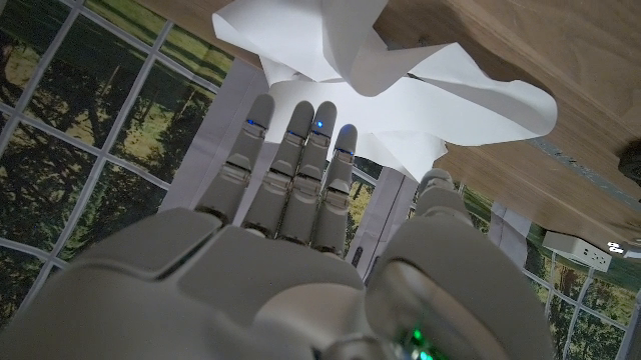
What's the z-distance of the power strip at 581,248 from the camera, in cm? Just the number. 57.9
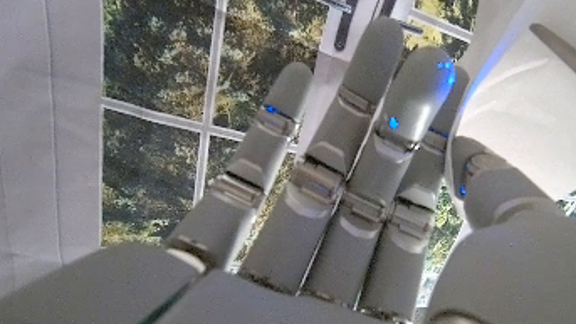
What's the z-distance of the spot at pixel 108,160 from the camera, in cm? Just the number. 54.6
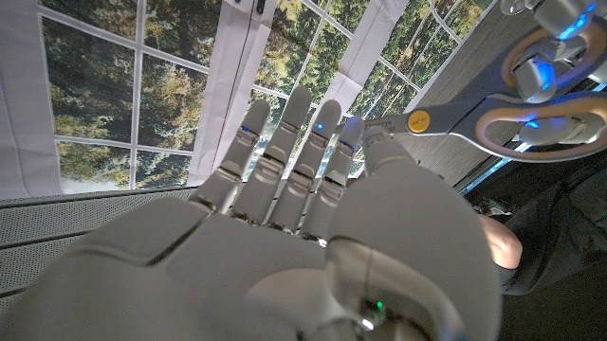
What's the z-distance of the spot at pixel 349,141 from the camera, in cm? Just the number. 13.3
